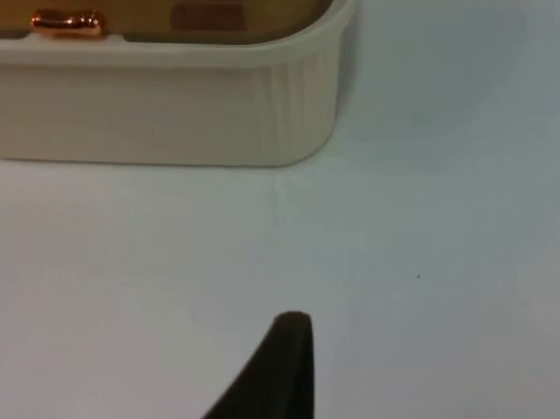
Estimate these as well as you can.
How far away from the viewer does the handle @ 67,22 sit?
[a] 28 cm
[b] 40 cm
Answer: [b] 40 cm
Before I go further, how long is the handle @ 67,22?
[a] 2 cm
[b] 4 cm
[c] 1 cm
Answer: [b] 4 cm
